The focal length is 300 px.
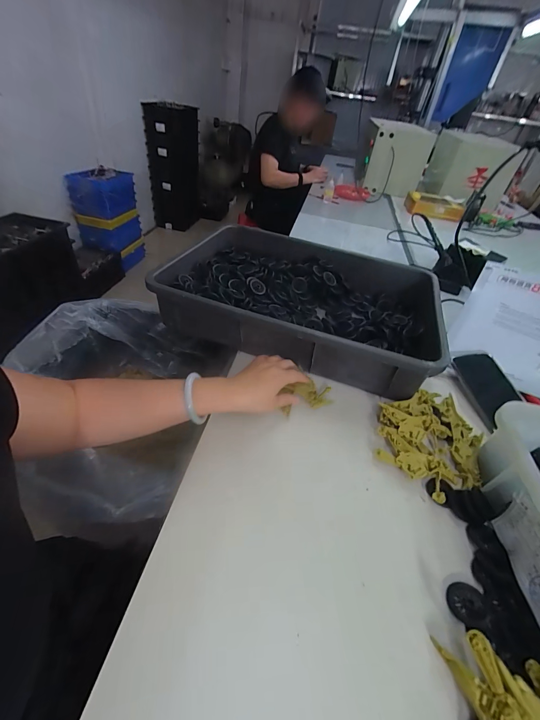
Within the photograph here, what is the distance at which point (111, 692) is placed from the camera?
0.259 m

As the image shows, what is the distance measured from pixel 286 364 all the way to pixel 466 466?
0.927 feet

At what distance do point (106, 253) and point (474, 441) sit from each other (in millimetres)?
2190

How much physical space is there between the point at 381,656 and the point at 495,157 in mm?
1769

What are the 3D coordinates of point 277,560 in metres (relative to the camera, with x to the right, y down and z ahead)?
(0.009, 0.231, 0.348)

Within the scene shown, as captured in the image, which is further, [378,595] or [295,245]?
[295,245]

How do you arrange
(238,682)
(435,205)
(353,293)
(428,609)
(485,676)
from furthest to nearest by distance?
(435,205) → (353,293) → (428,609) → (238,682) → (485,676)

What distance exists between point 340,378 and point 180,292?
11.89 inches

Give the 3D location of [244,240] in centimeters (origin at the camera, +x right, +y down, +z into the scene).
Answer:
(-6.3, -29.3, 74.3)

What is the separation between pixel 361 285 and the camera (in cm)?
73.0

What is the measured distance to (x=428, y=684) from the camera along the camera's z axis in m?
0.265

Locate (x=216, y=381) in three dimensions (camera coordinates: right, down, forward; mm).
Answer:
(-72, 29, 404)

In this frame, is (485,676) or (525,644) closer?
(485,676)

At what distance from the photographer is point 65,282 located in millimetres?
1339

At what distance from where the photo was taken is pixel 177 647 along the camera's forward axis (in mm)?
290

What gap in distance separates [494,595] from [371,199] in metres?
1.542

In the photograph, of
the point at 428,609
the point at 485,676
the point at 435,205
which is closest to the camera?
the point at 485,676

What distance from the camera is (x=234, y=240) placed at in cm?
74.5

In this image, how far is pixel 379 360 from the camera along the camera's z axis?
447mm

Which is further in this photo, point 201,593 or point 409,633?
point 201,593

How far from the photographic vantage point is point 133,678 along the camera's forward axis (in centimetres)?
26.8

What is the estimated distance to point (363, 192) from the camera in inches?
56.70

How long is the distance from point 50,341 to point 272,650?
2.238 feet
